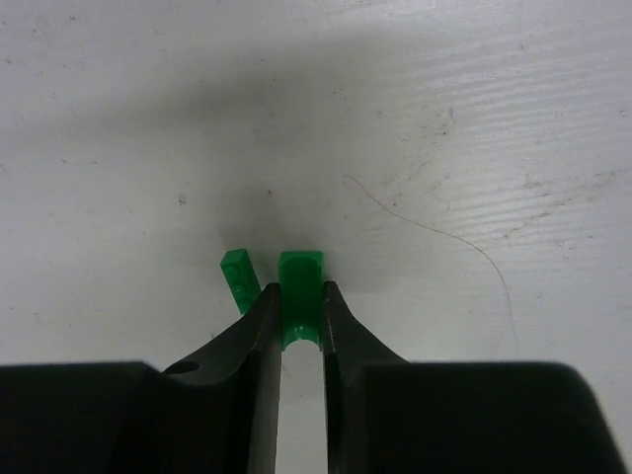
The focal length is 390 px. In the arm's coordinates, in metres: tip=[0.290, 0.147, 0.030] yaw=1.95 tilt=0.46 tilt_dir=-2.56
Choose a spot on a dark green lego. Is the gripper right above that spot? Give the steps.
Dark green lego: at (301, 286)
Spot straight below the gripper: (304, 290)
Offset right in the image ≈ 0.000 m
Offset up in the image ≈ 0.006 m
Image right, in the arm's axes = (cos(yaw), sin(yaw)) = (cos(1.95), sin(1.95)) = (-0.370, 0.929)
Image up, in the arm's axes = (-sin(yaw), cos(yaw)) = (-0.929, -0.370)
Move = offset right * image right + offset up * image up = 0.000 * (-0.370, 0.929) + 0.006 * (-0.929, -0.370) = (-0.006, -0.002) m
Goal = tip + move = (0.290, 0.147) + (-0.006, -0.002) = (0.284, 0.145) m
Length of the move = sqrt((-0.006)^2 + (-0.002)^2) = 0.006 m
Lined up (within 0.02 m)? 0.006 < 0.02, so yes
